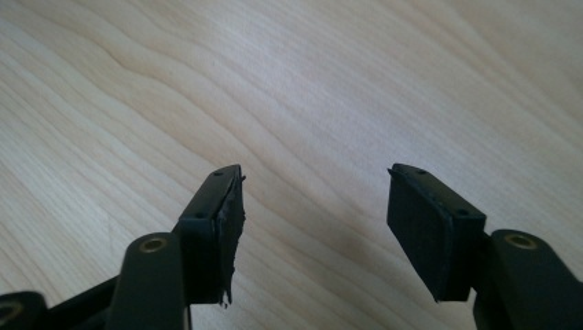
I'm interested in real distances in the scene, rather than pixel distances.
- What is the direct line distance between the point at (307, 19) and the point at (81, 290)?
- 159mm
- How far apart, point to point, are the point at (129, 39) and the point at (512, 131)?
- 188mm
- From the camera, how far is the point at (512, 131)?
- 133mm
